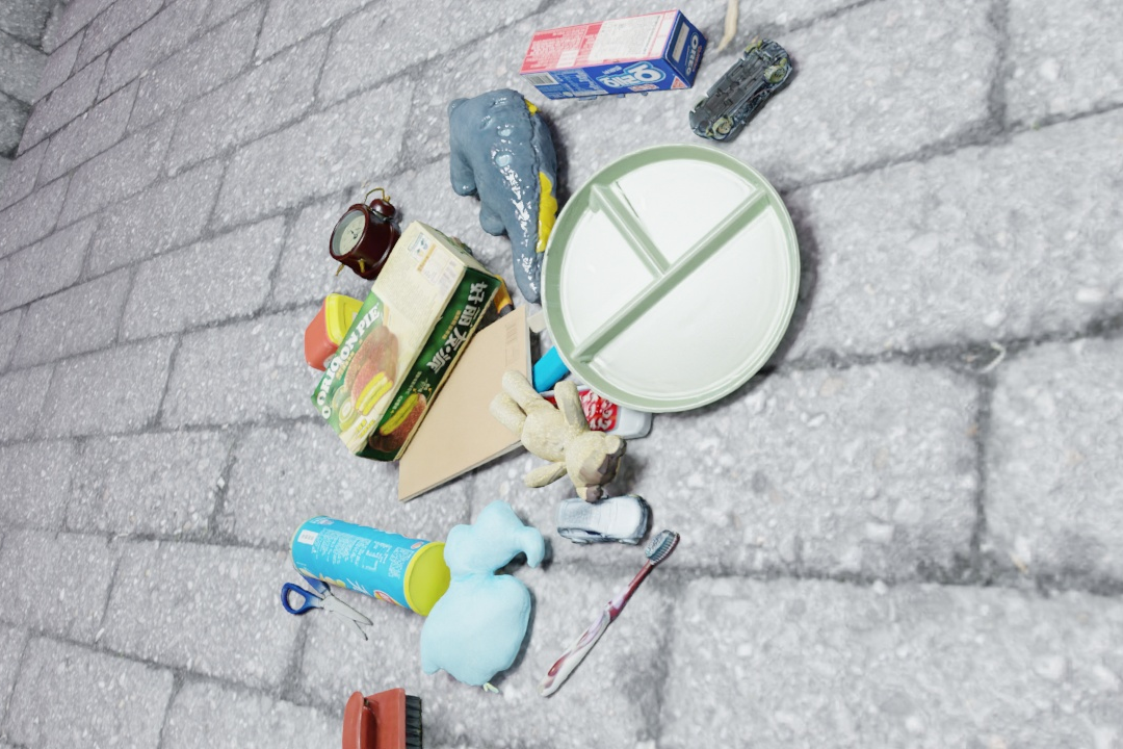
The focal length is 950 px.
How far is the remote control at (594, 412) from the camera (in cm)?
87.9
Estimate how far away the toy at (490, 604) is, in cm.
87.3
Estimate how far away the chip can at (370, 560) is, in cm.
98.0
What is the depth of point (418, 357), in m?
1.00
